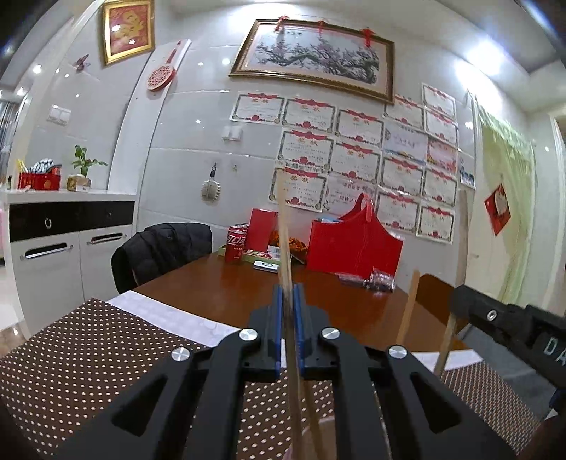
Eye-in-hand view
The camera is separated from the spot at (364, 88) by 950 mm.
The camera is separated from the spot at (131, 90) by 995 mm.
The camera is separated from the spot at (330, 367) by 64 mm.
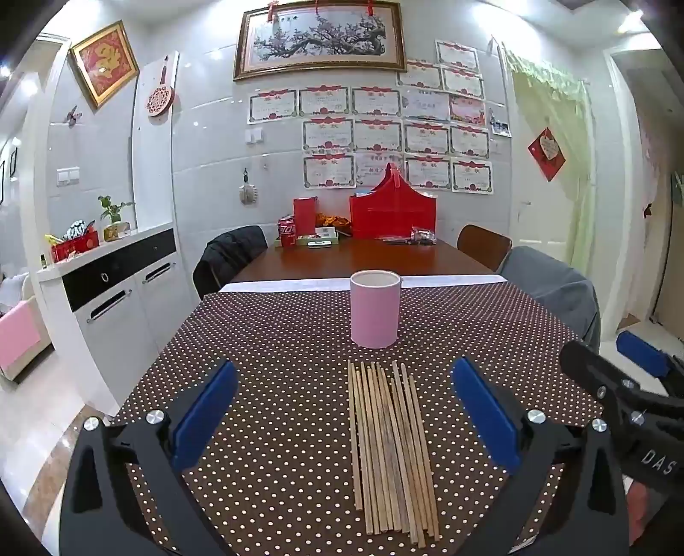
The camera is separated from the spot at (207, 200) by 1317 mm.
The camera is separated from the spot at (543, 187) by 1398 mm.
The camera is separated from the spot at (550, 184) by 1392 mm.
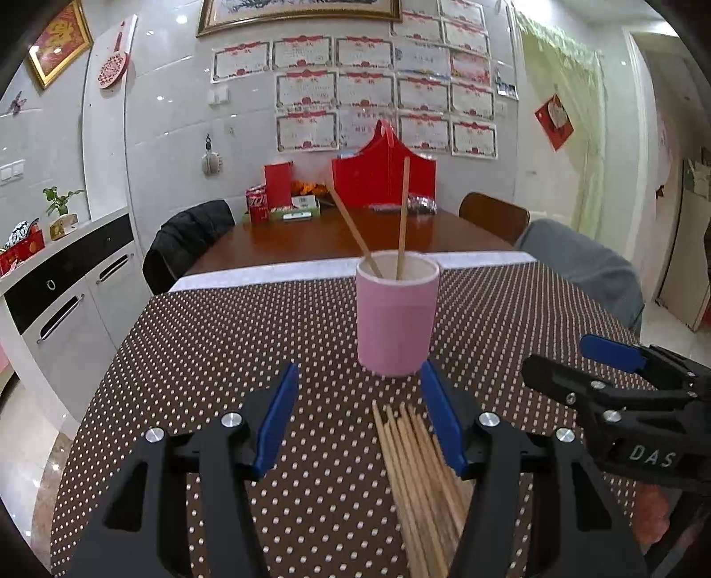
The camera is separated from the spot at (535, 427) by 198 mm.
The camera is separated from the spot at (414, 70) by 922 mm.
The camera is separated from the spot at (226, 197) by 1098 mm.
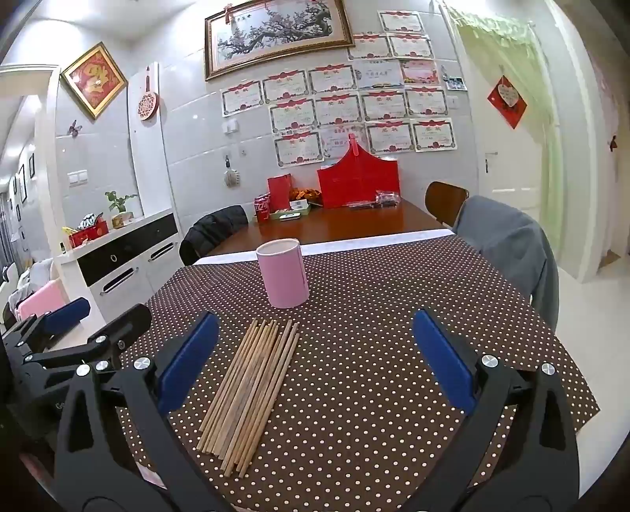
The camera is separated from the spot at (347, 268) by 540 mm.
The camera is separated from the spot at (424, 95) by 1148 mm.
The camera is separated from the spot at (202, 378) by 274 mm.
